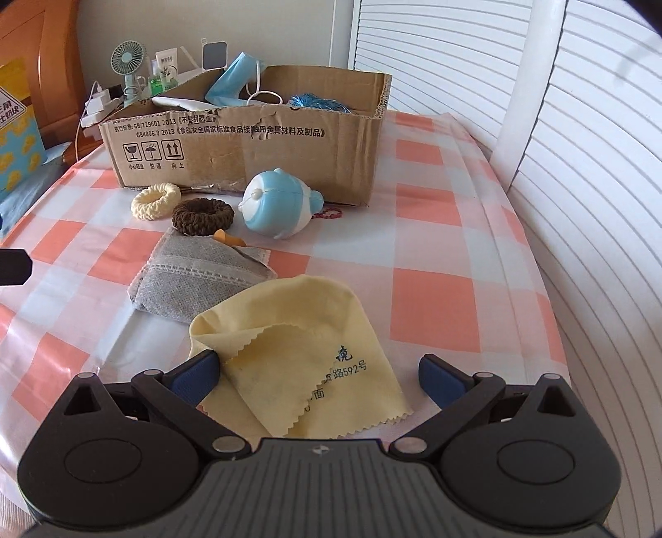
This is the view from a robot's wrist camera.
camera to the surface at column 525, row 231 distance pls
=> Approximately 32 cm
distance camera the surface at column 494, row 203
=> Approximately 26 cm
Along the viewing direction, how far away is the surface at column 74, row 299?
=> Approximately 17 cm
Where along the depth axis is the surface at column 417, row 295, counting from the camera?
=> Approximately 18 cm
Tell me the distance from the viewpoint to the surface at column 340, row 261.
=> Approximately 20 cm
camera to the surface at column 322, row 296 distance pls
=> Approximately 15 cm
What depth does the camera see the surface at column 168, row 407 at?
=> Approximately 7 cm
